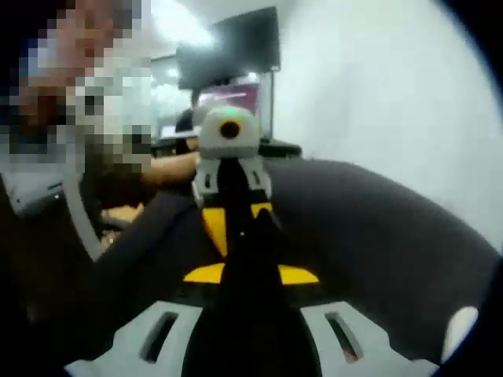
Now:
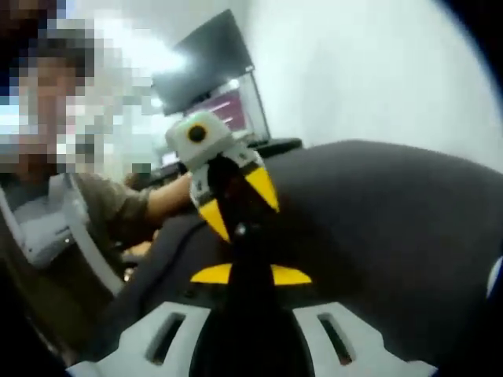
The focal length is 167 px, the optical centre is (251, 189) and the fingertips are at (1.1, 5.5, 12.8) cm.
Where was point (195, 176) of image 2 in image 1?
[203, 165]
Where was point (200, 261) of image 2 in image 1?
[185, 251]
